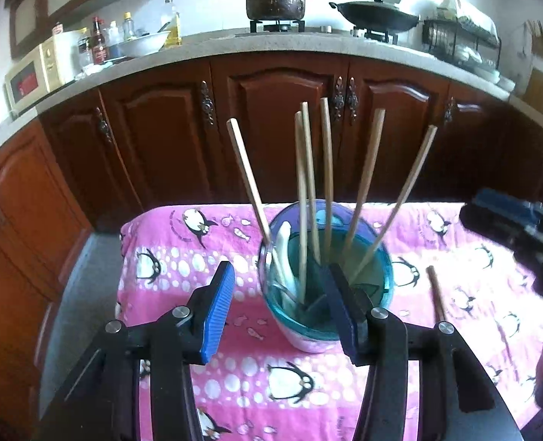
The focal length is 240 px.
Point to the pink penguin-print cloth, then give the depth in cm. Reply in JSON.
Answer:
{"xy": [289, 379], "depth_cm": 22.1}

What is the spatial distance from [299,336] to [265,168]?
27.32 inches

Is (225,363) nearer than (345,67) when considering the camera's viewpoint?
Yes

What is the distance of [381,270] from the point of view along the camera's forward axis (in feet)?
0.647

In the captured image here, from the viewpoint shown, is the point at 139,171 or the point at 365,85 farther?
the point at 139,171

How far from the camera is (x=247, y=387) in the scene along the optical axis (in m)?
0.215

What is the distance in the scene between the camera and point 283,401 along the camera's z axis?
202mm

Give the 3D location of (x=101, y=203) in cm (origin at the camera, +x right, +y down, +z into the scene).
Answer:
(-78.8, -7.1, 87.9)

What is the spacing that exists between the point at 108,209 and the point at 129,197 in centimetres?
17.0

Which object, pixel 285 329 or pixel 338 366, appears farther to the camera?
pixel 338 366

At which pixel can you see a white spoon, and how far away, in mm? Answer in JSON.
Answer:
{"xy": [284, 242], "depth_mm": 195}

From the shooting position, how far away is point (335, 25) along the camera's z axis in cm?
82.2

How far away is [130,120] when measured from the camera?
635mm

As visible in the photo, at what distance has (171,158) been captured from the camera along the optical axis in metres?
0.758

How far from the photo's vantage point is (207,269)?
0.313 meters

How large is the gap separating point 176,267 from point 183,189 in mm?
610

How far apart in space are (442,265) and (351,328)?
34.2cm

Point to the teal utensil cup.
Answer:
(326, 299)

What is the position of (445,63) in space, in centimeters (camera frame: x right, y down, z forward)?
(56.7, -50.8, 47.7)

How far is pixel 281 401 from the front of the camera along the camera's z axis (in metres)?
0.202
